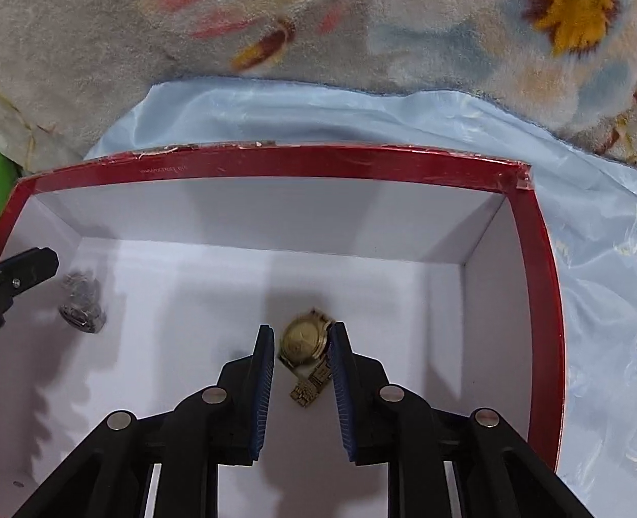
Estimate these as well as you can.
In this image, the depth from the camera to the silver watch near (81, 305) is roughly 19 centimetres.
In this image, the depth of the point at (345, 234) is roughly 17 centimetres.
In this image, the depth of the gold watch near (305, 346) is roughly 16 centimetres.
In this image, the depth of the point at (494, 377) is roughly 11 centimetres.
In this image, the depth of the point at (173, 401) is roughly 16 centimetres.
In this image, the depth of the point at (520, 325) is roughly 10 centimetres.
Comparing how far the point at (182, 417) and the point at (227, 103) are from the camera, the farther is the point at (227, 103).
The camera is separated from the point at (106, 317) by 19 centimetres.
